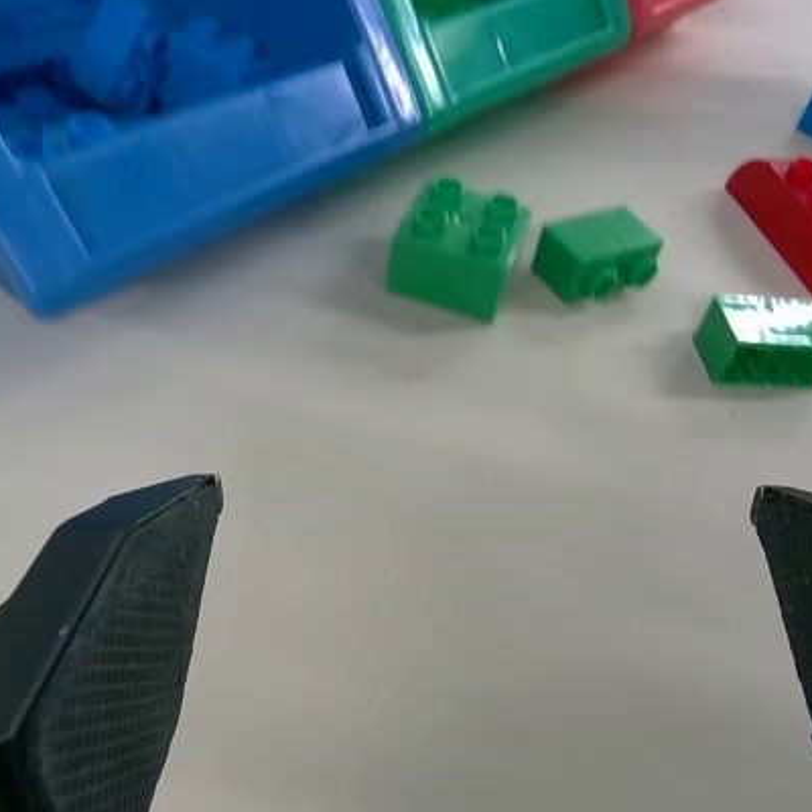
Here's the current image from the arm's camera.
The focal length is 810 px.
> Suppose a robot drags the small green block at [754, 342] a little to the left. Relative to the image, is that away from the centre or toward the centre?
toward the centre
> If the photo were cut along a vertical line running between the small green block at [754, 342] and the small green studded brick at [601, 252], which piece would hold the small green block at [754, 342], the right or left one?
right
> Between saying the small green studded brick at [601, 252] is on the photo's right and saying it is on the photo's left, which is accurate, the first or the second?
the first
